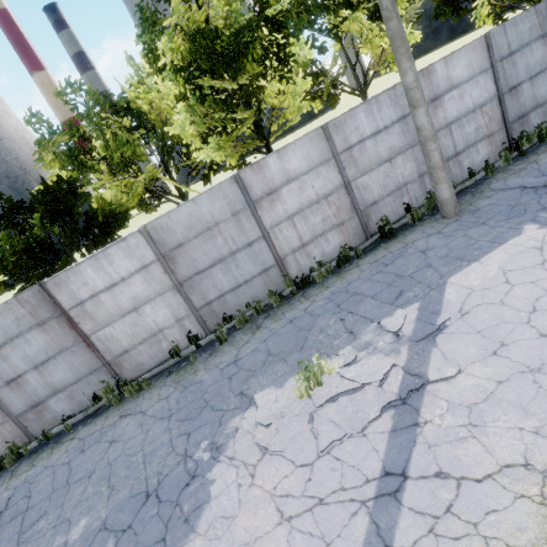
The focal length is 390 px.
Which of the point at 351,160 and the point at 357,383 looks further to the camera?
the point at 351,160

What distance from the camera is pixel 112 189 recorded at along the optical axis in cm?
1582

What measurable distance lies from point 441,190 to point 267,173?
477 centimetres

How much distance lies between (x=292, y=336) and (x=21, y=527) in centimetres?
696

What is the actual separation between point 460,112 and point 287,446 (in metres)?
11.4

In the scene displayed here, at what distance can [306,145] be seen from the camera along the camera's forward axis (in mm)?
11401

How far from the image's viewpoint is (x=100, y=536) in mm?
6458

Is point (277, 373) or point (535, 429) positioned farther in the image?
point (277, 373)

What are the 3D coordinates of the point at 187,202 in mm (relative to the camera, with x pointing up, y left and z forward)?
(1867, 2302, 10592)

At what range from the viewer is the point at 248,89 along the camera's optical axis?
1094 cm

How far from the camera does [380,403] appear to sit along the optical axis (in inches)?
248

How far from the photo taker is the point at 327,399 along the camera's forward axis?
273 inches

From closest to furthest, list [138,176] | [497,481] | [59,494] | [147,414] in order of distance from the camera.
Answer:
1. [497,481]
2. [59,494]
3. [147,414]
4. [138,176]

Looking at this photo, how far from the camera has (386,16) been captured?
9676 millimetres

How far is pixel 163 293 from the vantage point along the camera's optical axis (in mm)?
10935

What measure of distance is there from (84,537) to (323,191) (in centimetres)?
1003

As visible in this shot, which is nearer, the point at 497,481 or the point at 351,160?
the point at 497,481

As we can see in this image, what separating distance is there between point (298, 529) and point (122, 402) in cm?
686

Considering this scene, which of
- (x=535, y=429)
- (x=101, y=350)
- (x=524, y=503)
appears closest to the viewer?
(x=524, y=503)

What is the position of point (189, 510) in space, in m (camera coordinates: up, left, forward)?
(-3.85, 1.37, 6.12)

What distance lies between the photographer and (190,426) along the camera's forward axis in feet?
26.6

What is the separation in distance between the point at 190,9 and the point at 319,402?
11072mm

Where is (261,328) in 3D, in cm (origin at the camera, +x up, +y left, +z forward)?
(-151, 33, 1063)
